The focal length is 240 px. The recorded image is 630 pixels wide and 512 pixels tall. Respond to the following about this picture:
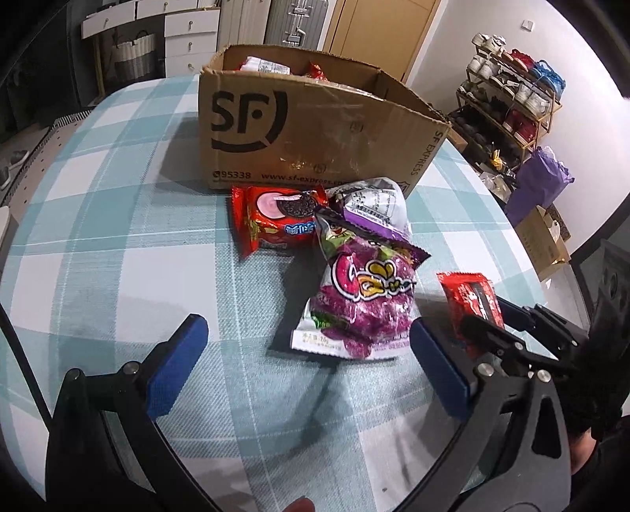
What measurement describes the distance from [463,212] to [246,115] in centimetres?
28.4

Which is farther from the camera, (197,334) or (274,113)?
(274,113)

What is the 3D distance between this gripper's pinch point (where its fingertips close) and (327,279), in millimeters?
25

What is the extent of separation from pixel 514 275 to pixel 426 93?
112.12 inches

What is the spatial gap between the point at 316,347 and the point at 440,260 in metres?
0.158

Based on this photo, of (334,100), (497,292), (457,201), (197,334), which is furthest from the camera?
(457,201)

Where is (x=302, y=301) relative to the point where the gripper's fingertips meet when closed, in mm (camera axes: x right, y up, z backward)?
(-5, 3, -39)

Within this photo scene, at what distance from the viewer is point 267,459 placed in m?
0.106

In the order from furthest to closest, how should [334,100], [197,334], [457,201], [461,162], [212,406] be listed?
[461,162], [457,201], [334,100], [212,406], [197,334]

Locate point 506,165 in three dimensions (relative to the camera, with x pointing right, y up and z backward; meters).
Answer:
(1.204, 0.548, -1.045)

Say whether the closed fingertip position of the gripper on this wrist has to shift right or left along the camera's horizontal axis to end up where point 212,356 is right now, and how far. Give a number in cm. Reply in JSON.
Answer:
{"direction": "left", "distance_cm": 6.1}

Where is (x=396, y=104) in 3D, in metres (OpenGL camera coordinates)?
(0.064, 0.111, -0.147)

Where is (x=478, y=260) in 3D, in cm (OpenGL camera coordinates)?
(19.6, -0.7, -23.3)

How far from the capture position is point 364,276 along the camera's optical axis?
0.143 metres

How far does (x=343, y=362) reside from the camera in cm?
15.0

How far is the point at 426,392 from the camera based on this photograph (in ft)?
0.478

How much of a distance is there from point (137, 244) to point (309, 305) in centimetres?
14.6

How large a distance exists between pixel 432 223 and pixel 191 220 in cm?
24.1

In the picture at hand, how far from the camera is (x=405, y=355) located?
0.159 metres

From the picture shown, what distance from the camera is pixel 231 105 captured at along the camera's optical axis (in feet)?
0.448

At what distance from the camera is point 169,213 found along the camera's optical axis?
18.3 cm

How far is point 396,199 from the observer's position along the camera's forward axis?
168mm

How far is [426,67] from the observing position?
1.965 meters

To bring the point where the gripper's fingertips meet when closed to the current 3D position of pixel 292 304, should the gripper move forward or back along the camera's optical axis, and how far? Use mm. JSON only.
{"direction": "forward", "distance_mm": 36}

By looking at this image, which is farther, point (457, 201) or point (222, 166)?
point (457, 201)

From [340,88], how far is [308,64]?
0.154 meters

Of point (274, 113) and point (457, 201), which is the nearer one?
point (274, 113)
